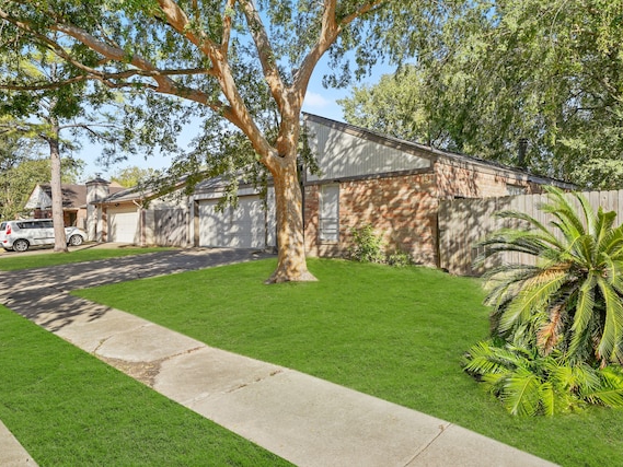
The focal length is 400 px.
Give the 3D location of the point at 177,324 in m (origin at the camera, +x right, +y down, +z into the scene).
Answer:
(-2.23, 1.52, 6.65)

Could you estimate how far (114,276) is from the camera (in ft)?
39.5

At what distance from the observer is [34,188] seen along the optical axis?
118 feet

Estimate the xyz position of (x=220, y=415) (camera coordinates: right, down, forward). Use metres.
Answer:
(-0.80, 1.61, 3.52)

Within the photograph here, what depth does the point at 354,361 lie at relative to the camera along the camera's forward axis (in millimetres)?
4718

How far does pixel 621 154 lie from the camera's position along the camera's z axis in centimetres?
1253

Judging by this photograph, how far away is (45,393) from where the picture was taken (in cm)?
402

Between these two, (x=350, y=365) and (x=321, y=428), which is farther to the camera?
(x=350, y=365)

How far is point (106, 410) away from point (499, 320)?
4070 millimetres

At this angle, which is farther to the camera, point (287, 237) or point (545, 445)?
point (287, 237)

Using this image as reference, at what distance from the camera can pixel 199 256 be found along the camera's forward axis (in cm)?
1662

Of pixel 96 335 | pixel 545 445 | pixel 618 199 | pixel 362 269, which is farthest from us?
pixel 362 269

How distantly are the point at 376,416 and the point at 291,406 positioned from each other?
77cm

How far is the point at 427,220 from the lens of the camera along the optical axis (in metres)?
11.6

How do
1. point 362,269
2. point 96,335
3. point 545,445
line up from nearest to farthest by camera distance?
point 545,445
point 96,335
point 362,269

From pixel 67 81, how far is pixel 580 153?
51.8 ft

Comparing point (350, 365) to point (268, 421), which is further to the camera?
point (350, 365)

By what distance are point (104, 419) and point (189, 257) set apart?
13.4 metres

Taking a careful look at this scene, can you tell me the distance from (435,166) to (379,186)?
197 centimetres

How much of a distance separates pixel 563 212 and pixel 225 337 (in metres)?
4.68

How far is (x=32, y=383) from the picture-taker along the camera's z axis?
14.1 ft

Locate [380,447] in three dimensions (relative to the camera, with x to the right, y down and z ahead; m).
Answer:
(0.51, 1.59, 2.96)

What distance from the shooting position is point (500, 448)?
292cm
